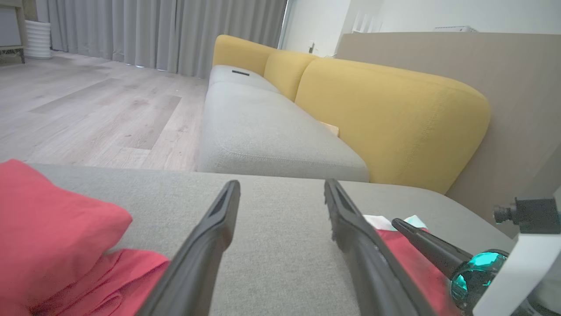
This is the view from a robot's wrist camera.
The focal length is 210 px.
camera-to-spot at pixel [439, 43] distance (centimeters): 93
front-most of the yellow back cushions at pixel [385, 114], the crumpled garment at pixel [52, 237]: crumpled garment
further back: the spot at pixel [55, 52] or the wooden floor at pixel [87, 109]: spot at pixel [55, 52]
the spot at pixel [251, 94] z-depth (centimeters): 115
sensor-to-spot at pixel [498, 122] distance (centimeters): 71
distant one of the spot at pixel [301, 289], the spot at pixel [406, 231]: spot at pixel [406, 231]
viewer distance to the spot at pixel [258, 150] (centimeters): 61
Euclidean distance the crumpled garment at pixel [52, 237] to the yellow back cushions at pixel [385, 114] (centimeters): 88
